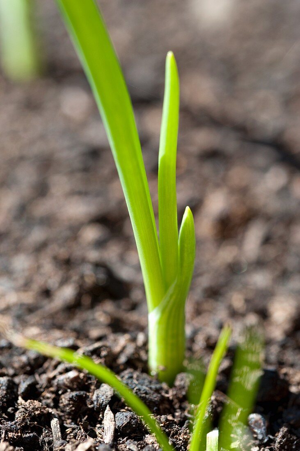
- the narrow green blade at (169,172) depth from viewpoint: 127 millimeters
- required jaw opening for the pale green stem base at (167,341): 8 millimeters
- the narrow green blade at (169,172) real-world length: 47 millimeters
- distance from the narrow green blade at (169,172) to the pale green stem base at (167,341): 41 millimeters
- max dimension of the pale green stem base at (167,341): 18 millimeters
